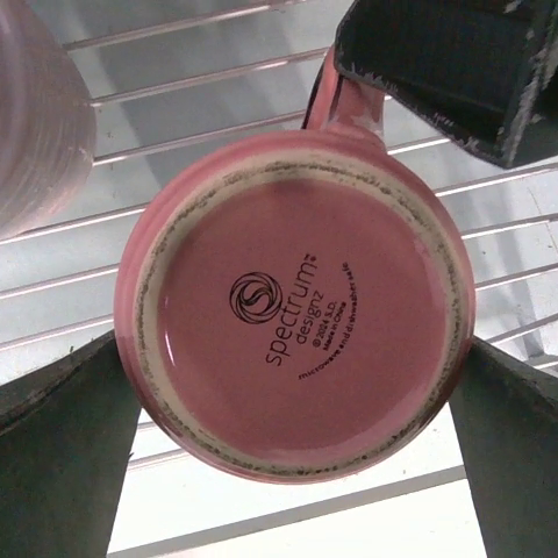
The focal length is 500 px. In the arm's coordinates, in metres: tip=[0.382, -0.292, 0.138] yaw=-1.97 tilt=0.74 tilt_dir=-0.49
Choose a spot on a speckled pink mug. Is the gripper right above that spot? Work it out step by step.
Speckled pink mug: pixel (295, 302)
Spot straight below the gripper: (294, 340)
Gap right in the image ≈ -0.002 m
Gap up in the image ≈ 0.018 m
Image right, in the arm's axes = (cos(yaw), sin(yaw)) = (cos(-1.97), sin(-1.97)) = (-0.389, -0.921)
Image up, in the arm's axes = (-sin(yaw), cos(yaw)) = (0.921, -0.389)
Move = gap right * image right + gap up * image up = -0.002 * (-0.389, -0.921) + 0.018 * (0.921, -0.389) = (0.017, -0.005) m
Target = tip + move = (0.382, -0.292) + (0.017, -0.005) = (0.399, -0.297) m
Length of the move = sqrt(0.017^2 + (-0.005)^2) = 0.018 m
Lined up (within 0.02 m)? 0.018 < 0.02, so yes
